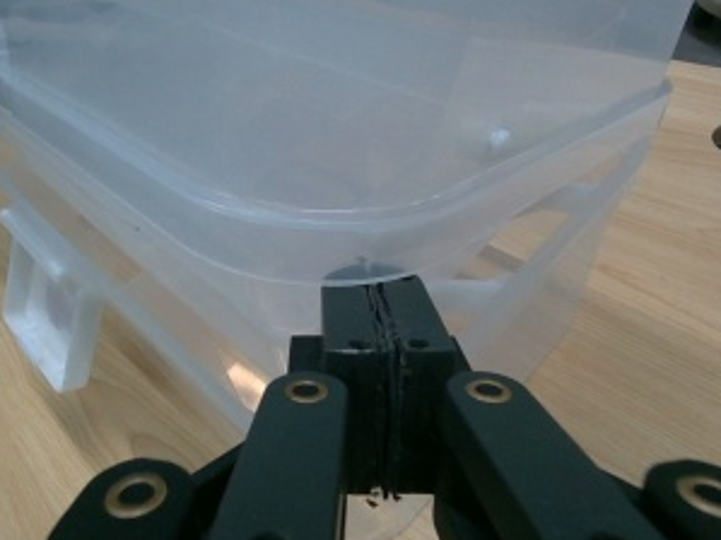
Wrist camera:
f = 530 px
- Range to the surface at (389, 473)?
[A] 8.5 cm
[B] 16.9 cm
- A
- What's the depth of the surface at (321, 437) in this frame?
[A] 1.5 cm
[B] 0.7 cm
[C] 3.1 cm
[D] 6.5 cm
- D
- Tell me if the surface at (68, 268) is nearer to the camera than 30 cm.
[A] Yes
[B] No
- A
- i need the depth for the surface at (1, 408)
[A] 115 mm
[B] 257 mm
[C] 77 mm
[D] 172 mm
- B
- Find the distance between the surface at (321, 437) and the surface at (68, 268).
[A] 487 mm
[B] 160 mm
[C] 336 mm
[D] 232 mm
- B
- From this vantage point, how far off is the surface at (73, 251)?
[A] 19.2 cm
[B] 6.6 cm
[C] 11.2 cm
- A
